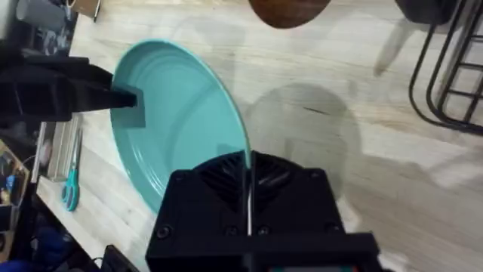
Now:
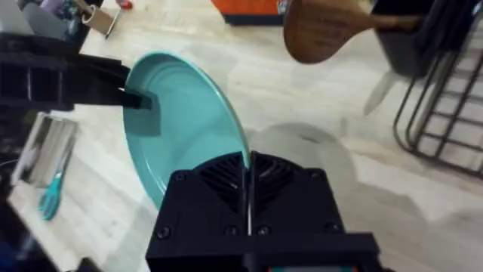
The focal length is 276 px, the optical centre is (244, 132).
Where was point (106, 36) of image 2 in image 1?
[94, 19]
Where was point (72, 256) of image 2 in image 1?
[98, 244]
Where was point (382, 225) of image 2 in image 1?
[402, 201]
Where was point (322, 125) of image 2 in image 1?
[328, 92]
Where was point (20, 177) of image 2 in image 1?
[39, 173]
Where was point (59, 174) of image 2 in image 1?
[74, 167]
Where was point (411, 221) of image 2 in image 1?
[436, 195]
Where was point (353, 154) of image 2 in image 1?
[365, 123]
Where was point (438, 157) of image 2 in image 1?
[469, 121]
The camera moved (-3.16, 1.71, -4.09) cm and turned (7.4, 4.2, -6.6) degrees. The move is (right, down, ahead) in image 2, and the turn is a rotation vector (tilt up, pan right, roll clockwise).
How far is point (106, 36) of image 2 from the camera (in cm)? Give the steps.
In image 1: (94, 19)
Lens distortion: small
Corrected for the turn = (94, 19) rotated by (-7.4, -4.2, 6.6) degrees = (87, 38)
Parallax in x = 87 - 106 = -19 px
Pixels from centre = 87 - 244 = -157 px
Depth = (focal length * move right - pixels from centre * move ahead) / parallax = (276 * (-3.16) - (-157) * (-4.09)) / (-19) = (-872.16 - 642.13) / (-19) = -1514.29 / (-19) = 79.7 cm
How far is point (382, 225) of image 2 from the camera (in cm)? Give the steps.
In image 1: (402, 201)
Lens distortion: small
Corrected for the turn = (402, 201) rotated by (-7.4, -4.2, 6.6) degrees = (372, 254)
Parallax in y = 254 - 225 = 29 px
Pixels from centre = 254 - 132 = 122 px
Depth = (focal length * move down - pixels from centre * move ahead) / parallax = (276 * 1.71 - 122 * (-4.09)) / 29 = (471.96 - (-498.98)) / 29 = 970.94 / 29 = 33.5 cm
